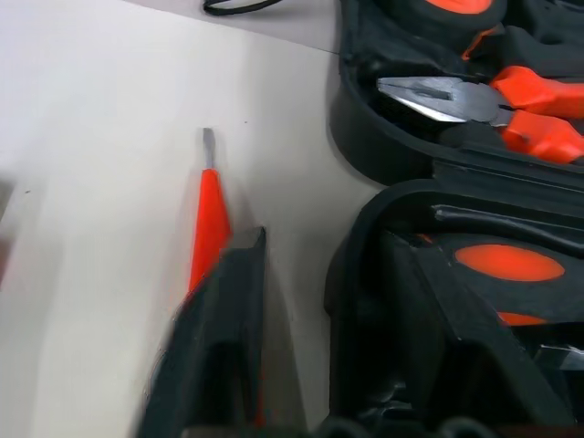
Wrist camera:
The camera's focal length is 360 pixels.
Seen from the camera, of the point at [248, 114] and the point at [78, 265] the further one is the point at [248, 114].
A string stretched from the point at [359, 314] to the point at [161, 287] would measure 54 millimeters.
The camera is separated from the point at [359, 314] by 95 millimeters.
From the viewpoint of this photo, the slim orange screwdriver @ [210, 213] is 106 millimeters away.
The vector from the slim orange screwdriver @ [210, 213] to the point at [117, 204] has a length of 27 millimeters.
Taking depth into account, the point at [554, 265] and the point at [248, 114] are 108 millimeters apart.
